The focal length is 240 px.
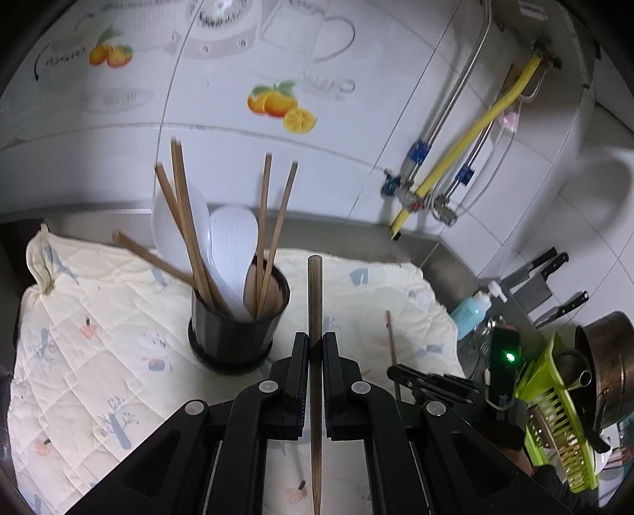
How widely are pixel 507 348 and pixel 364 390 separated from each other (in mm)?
165

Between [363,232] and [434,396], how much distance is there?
0.330 metres

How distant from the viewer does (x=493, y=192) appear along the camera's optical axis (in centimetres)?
44.7

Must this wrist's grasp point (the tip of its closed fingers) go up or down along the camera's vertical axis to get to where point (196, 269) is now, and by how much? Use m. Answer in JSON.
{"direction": "up", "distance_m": 0.039}

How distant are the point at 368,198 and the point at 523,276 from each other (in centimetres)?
58.7

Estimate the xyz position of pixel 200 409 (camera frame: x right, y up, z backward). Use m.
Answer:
(-0.040, -0.046, -0.067)

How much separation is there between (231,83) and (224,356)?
0.319m

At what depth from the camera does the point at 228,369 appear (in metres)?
0.263

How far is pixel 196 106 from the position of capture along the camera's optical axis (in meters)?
0.211

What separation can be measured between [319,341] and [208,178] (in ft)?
0.918

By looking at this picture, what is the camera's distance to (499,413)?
142 millimetres

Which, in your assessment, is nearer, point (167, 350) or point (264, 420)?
point (264, 420)

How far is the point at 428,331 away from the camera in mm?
461

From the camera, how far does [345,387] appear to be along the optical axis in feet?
0.267

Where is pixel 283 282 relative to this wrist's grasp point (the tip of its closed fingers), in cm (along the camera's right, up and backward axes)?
(-3.7, 2.6, -13.7)

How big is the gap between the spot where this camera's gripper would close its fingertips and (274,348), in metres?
0.213

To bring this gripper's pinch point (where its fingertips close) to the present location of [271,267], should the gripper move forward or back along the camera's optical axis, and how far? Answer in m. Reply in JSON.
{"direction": "forward", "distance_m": 0.145}

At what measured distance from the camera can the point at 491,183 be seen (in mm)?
441

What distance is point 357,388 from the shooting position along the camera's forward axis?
0.261ft

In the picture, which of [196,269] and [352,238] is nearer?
[196,269]

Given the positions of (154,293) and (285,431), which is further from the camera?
(154,293)

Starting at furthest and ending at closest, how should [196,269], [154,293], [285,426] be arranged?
[154,293], [196,269], [285,426]

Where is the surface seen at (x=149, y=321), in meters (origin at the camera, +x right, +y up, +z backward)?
(-0.226, -0.062, -0.266)

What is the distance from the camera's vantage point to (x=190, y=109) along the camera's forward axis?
210 millimetres

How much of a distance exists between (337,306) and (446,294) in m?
0.345

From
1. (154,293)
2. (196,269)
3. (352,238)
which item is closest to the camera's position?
(196,269)

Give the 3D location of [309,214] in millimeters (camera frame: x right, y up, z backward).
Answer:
(-13, 102, -401)
